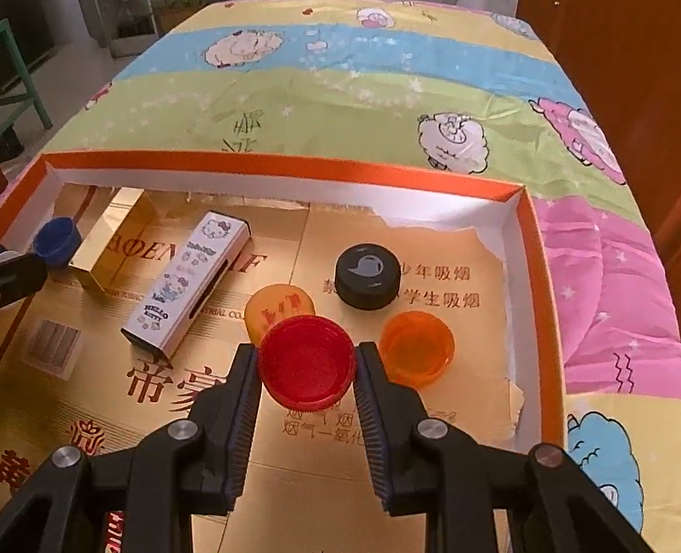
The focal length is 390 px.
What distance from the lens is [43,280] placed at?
148mm

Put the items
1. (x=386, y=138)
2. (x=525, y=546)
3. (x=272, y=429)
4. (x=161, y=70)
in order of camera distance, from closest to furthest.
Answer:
(x=525, y=546)
(x=272, y=429)
(x=386, y=138)
(x=161, y=70)

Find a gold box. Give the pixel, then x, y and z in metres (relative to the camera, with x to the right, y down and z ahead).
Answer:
[108, 255], at (-0.118, -0.009, 0.174)

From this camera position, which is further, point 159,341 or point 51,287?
point 51,287

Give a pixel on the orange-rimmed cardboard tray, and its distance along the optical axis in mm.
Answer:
(287,169), 193 mm

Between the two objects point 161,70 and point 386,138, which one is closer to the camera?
point 386,138

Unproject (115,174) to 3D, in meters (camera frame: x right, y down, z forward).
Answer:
(-0.139, -0.062, 0.207)

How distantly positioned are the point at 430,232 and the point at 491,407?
93 millimetres

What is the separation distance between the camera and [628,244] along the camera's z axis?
197mm

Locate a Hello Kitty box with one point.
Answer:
(185, 293)

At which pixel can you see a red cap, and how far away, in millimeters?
(306, 361), 115 millimeters

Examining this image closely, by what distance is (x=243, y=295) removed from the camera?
0.578ft

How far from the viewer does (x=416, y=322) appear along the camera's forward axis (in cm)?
15.8

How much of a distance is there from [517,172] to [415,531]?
0.700 ft

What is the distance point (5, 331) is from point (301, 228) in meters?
0.180

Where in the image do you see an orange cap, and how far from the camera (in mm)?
(416,347), 153 mm

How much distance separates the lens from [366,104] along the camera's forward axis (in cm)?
27.2

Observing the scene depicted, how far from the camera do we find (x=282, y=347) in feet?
0.383

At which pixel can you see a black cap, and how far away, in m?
(368,275), 0.170 m

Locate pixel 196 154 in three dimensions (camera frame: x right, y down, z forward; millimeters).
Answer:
(-76, -65, 190)

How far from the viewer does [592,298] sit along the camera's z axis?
17.7 centimetres

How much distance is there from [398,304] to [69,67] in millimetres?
2425

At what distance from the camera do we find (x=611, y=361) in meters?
0.158
